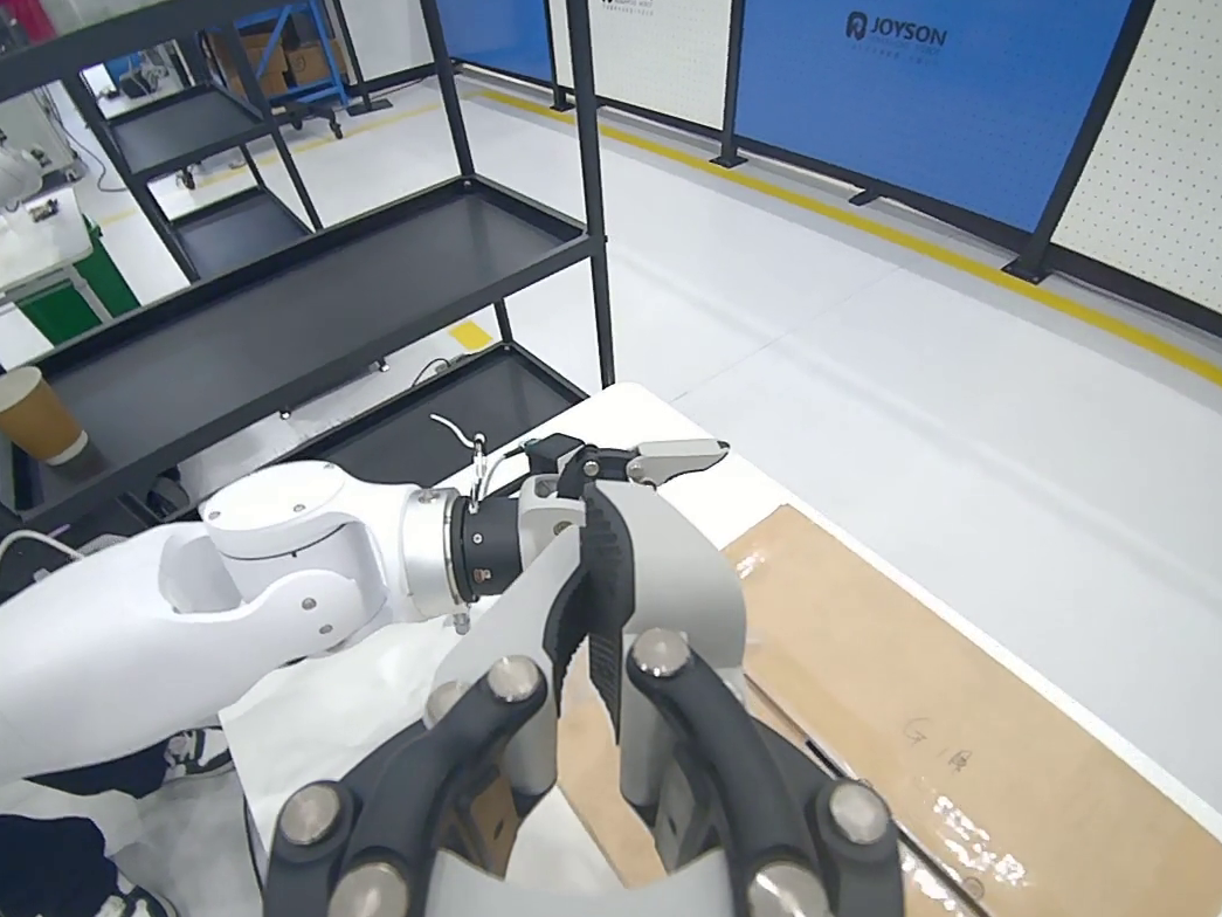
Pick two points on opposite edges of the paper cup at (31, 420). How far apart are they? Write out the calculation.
Physical span ~ 6.0 cm
Endpoints: (8, 438), (59, 400)
Span in pixels = sqrt((59 - 8)**2 + (438 - 400)**2) = 64 px
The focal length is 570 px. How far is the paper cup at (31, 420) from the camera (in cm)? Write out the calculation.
Distance from the camera = focal length * physical span / span in pixels = 570 * 6.0 / 64 = 53.4 cm
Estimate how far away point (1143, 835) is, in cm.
26.0
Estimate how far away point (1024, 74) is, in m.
1.686
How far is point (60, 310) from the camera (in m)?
1.357
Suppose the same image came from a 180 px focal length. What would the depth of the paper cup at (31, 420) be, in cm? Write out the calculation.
Distance from the camera = focal length * physical span / span in pixels = 180 * 6.0 / 64 = 16.9 cm
